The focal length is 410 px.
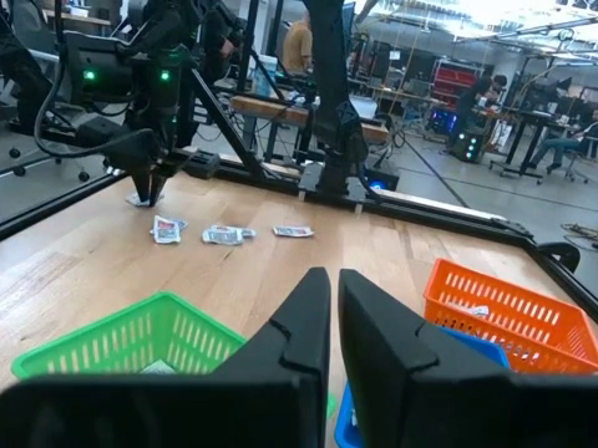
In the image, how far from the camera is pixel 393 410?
6.7 centimetres

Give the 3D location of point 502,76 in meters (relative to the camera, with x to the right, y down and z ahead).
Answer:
(1.953, -1.417, 3.964)

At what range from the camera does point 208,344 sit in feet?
0.979

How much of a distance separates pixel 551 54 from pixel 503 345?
442.8 cm

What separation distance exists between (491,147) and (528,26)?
1.124 m

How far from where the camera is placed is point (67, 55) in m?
0.419

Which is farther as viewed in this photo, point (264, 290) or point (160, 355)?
point (264, 290)

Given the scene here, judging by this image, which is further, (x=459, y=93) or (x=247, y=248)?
(x=459, y=93)

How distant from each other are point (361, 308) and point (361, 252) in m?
0.546

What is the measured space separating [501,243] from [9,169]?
2.681 m

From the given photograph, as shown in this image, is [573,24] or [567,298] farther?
[573,24]

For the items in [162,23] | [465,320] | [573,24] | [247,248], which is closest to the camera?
[465,320]

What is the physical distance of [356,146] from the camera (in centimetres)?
73.3

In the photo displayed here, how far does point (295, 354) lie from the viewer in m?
0.063

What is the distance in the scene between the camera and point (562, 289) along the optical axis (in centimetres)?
64.7

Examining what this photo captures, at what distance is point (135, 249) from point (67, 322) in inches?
6.17

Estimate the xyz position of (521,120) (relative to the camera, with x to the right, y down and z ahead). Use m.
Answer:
(2.175, -1.018, 4.049)

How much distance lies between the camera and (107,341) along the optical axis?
0.898 feet

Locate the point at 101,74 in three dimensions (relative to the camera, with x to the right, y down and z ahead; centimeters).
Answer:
(-21.6, -16.4, 43.8)

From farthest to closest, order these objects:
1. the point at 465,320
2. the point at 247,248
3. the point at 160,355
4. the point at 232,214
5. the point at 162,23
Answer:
the point at 232,214, the point at 247,248, the point at 162,23, the point at 465,320, the point at 160,355

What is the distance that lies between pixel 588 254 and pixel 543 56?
6.235ft

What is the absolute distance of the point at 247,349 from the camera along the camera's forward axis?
6.5 centimetres

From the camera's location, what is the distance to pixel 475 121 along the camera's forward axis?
160.39 inches
